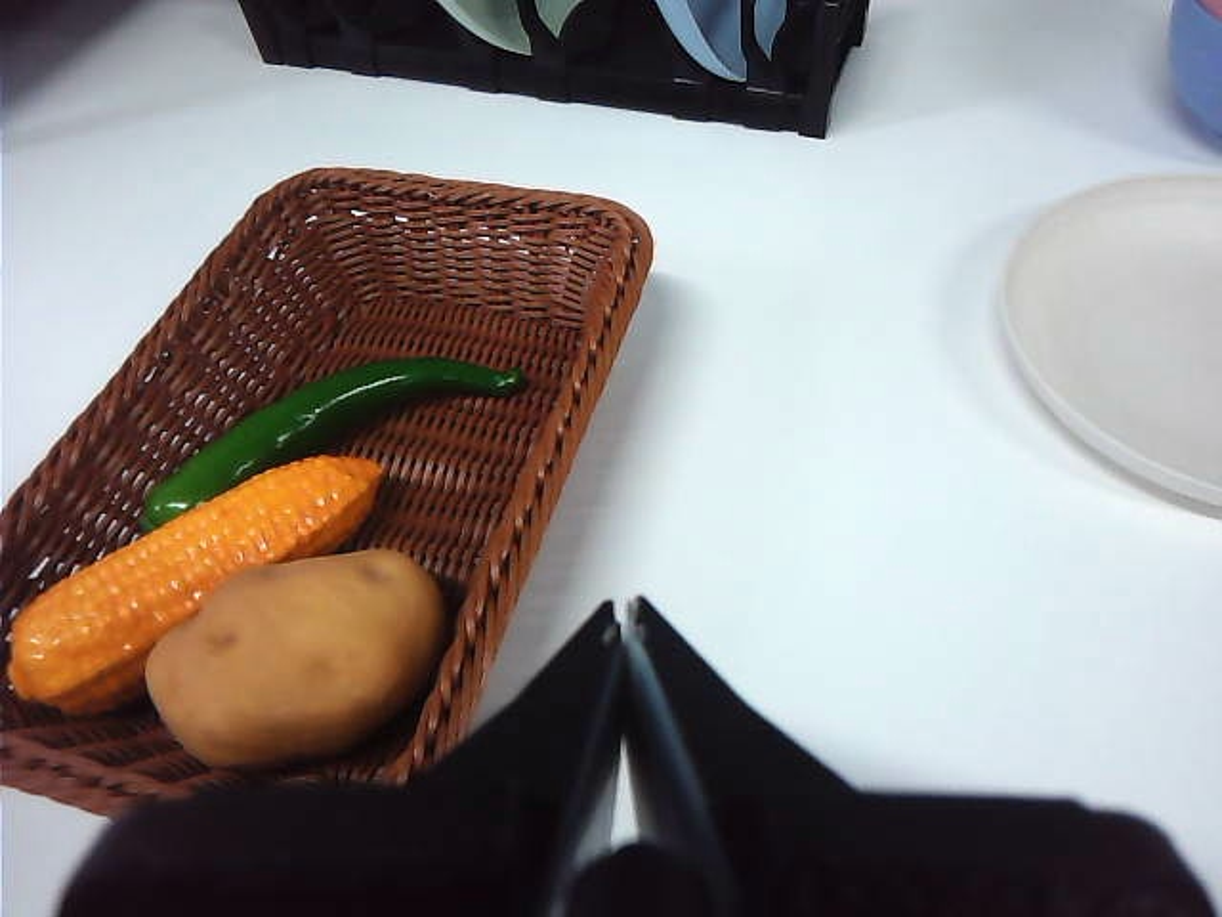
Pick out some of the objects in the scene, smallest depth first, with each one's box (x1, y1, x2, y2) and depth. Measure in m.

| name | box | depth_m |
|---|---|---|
| brown potato | [145, 550, 447, 768] | 0.263 |
| orange corn cob | [8, 457, 382, 713] | 0.279 |
| green chili pepper | [141, 357, 523, 531] | 0.364 |
| white plate | [1004, 176, 1222, 506] | 0.418 |
| brown wicker basket | [0, 168, 651, 814] | 0.435 |
| black dish rack | [241, 0, 869, 138] | 0.569 |

